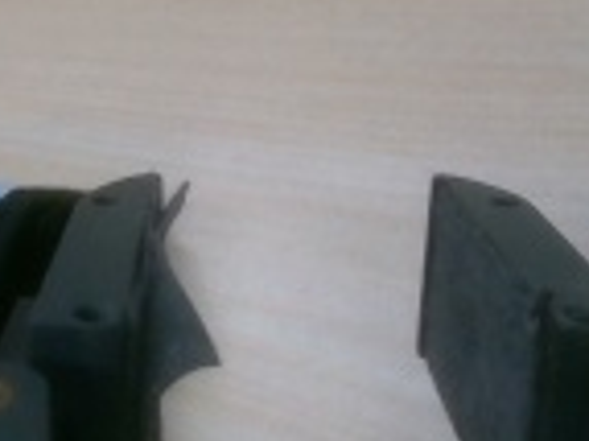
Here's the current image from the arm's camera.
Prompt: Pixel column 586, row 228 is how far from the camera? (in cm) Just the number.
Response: 14.9

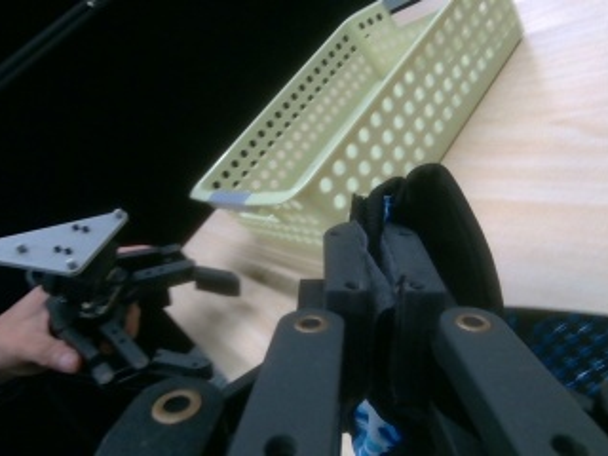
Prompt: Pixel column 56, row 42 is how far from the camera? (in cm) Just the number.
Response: 69.7

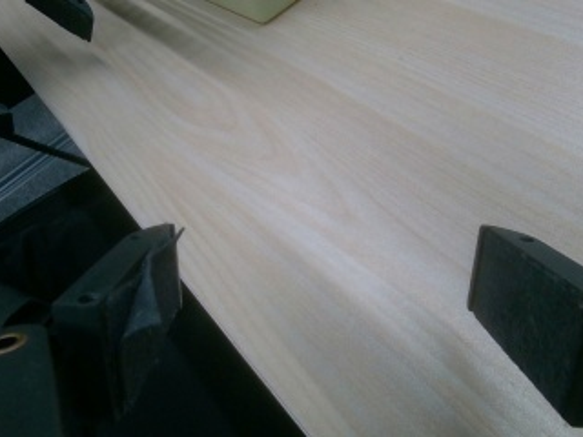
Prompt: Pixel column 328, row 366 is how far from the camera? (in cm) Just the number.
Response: 13.0

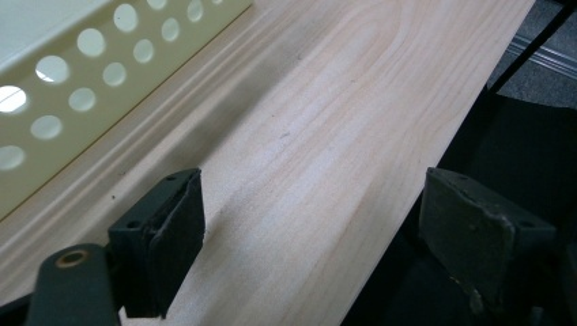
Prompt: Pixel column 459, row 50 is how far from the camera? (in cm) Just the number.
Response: 14.6

